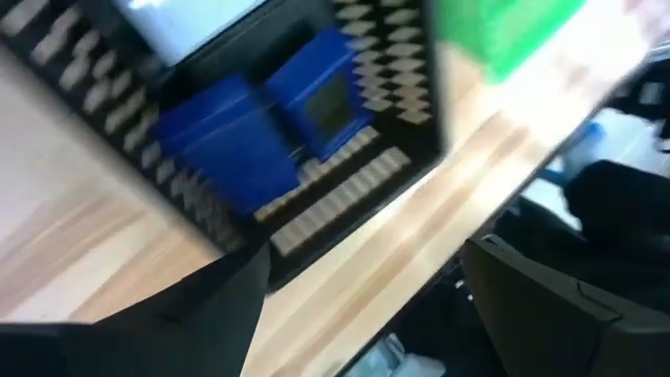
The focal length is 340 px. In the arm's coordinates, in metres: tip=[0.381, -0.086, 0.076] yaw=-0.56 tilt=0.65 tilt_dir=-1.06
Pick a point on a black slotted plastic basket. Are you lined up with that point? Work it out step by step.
Black slotted plastic basket: pixel (363, 182)
Where the gripper would land if it went straight down: (285, 167)
Offset right in the picture ≈ 0.031 m
Offset up in the picture ≈ -0.011 m
Picture right, in the arm's axes = (cos(yaw), sin(yaw)) = (cos(-0.56), sin(-0.56)) = (0.847, -0.531)
Picture up, in the arm's axes = (-sin(yaw), cos(yaw)) = (0.531, 0.847)
Move = offset right × picture right + offset up × picture up = 0.031 × (0.847, -0.531) + (-0.011) × (0.531, 0.847) = (0.020, -0.026) m
New position = tip + move = (0.381, -0.086) + (0.020, -0.026) = (0.401, -0.112) m
Distance to move = √(0.020² + (-0.026)²) = 0.033 m
Lined up (within 0.02 m)? 0.033 ≥ 0.02, so no
